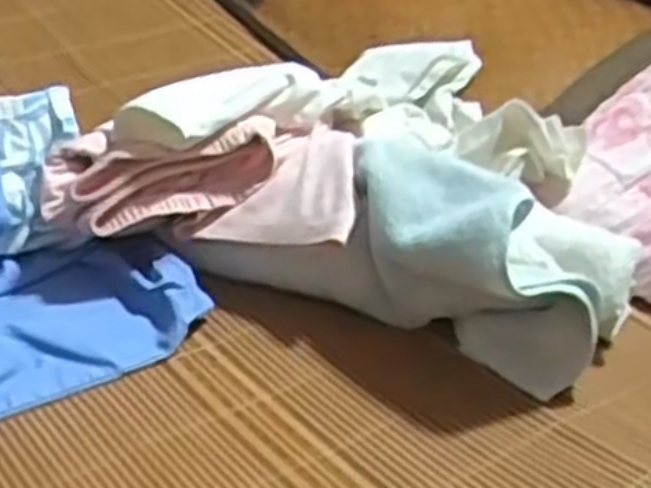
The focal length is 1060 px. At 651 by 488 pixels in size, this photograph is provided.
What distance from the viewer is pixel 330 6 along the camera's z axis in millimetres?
1217

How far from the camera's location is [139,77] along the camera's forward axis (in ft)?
3.73

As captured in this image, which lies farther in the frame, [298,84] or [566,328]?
[298,84]

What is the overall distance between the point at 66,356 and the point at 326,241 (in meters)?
0.20

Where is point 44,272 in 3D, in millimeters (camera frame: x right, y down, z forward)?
(-223, 22, 835)

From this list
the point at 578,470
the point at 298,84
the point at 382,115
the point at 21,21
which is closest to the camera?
the point at 578,470

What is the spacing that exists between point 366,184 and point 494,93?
0.32 metres

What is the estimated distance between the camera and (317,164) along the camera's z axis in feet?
2.69

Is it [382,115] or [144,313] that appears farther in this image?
[382,115]

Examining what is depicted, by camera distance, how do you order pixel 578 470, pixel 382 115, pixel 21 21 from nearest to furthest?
pixel 578 470 → pixel 382 115 → pixel 21 21

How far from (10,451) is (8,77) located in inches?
22.14

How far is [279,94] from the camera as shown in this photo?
865mm

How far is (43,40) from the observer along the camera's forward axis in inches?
46.40

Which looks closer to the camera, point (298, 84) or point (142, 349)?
point (142, 349)

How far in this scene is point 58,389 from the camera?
2.304 feet

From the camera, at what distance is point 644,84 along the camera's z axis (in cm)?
97.4

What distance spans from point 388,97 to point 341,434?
419 millimetres

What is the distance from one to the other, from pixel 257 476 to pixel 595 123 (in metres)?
0.48

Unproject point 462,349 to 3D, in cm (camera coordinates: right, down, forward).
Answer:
(9.9, 7.7, 77.3)

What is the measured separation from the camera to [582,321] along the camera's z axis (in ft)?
2.36

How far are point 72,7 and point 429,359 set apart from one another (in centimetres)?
71.3

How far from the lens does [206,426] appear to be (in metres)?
0.69

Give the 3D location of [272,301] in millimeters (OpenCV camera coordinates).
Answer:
(-41, 44, 809)
